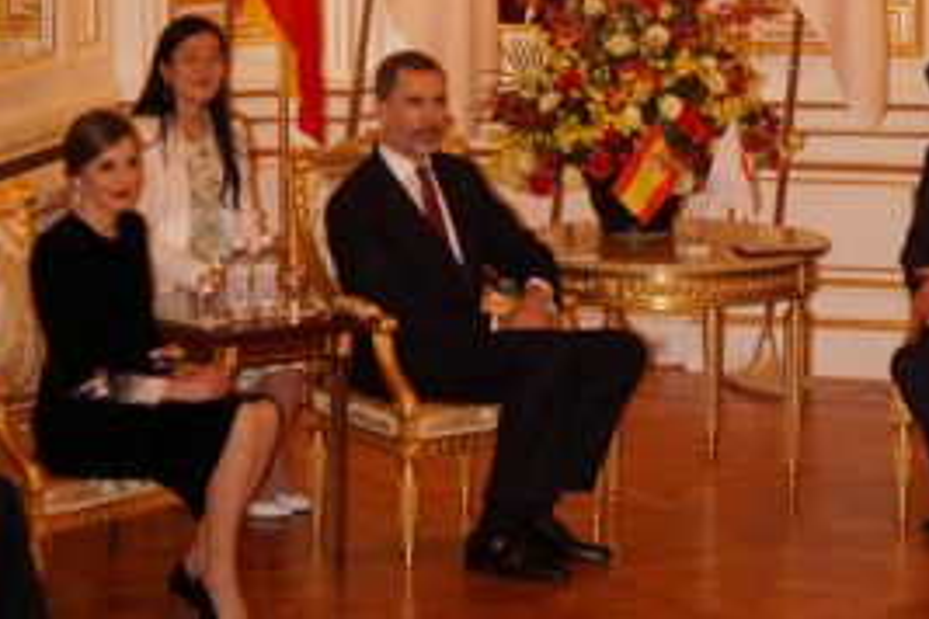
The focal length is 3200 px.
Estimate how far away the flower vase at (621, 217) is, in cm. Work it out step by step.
Edge pixels: (584, 180), (682, 203)
True span ~ 25.8 cm
Apparent span = sqrt((682 - 584)**2 + (203 - 180)**2) = 101 px
Depth = focal length * true span / apparent span = 3200 * 25.8 / 101 = 817.4 cm
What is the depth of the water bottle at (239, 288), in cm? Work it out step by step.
Edge pixels: (238, 251), (237, 319)
True span ~ 15.5 cm
Apparent span = sqrt((238 - 237)**2 + (319 - 251)**2) = 68 px
Depth = focal length * true span / apparent span = 3200 * 15.5 / 68 = 729.4 cm
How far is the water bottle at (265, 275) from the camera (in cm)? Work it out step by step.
Edge pixels: (265, 242), (265, 317)
True span ~ 17.2 cm
Apparent span = 317 - 242 = 75 px
Depth = focal length * true span / apparent span = 3200 * 17.2 / 75 = 733.9 cm
